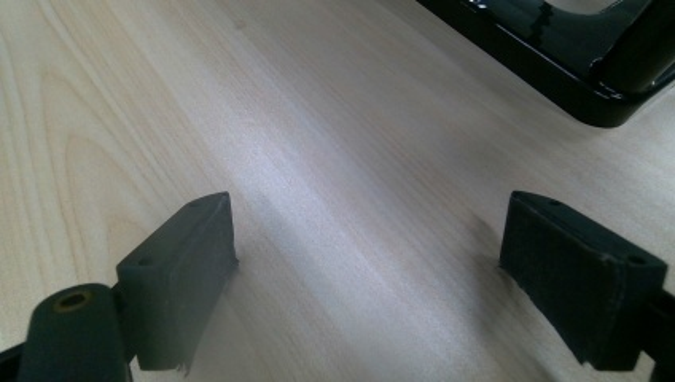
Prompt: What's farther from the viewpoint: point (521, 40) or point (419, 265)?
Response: point (521, 40)

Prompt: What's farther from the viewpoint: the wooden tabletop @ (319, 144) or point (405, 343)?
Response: wooden tabletop @ (319, 144)

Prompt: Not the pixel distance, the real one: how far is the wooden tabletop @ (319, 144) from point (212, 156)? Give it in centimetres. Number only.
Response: 4

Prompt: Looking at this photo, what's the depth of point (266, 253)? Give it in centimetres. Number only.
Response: 10

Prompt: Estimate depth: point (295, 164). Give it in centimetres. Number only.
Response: 12

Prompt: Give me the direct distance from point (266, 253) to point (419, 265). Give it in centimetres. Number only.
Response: 5

